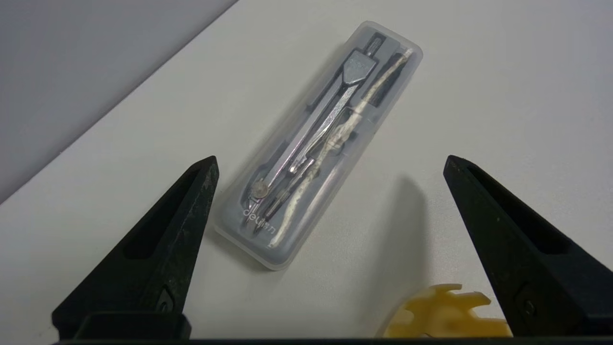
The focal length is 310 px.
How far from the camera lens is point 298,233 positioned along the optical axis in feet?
0.444

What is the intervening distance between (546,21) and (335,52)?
0.478ft

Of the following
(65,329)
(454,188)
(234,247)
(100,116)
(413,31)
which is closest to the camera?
(65,329)

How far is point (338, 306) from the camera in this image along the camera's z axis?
0.431ft

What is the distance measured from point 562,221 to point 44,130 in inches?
9.78

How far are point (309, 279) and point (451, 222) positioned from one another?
73 mm

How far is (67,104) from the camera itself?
0.461ft

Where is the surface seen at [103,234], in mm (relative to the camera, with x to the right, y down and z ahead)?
(-91, 27, 137)

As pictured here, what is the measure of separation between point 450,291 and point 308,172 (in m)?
0.079

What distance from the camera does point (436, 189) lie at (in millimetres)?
153

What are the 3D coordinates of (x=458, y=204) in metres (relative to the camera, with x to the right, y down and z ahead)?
(0.057, 0.011, 0.114)

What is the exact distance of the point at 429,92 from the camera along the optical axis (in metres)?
0.176

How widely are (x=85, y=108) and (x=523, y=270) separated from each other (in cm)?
18.8

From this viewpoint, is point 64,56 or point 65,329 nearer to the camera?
point 65,329

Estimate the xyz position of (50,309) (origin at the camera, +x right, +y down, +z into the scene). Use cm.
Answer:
(-10.5, 5.6, 12.6)

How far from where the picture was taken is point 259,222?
132mm

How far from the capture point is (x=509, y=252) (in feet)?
0.276

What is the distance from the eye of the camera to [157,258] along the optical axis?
0.074m

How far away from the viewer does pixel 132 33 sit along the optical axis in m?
0.146

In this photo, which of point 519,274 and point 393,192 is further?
point 393,192

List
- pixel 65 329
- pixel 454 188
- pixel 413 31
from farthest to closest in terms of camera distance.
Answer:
pixel 413 31, pixel 454 188, pixel 65 329

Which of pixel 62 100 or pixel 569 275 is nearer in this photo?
pixel 569 275

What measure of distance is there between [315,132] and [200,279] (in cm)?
8.3
